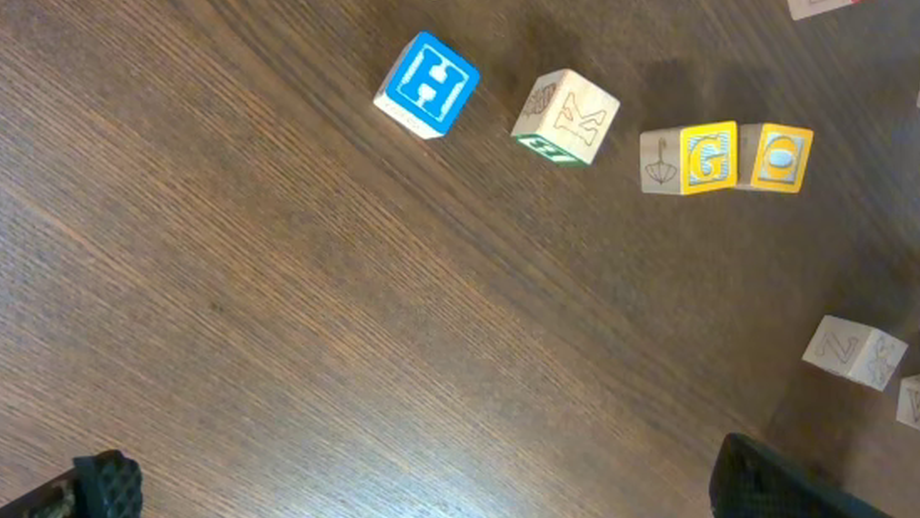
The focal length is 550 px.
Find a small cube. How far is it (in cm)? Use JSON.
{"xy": [853, 351], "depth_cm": 30.2}
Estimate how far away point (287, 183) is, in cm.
24.2
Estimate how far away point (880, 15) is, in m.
0.292
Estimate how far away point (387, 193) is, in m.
0.252
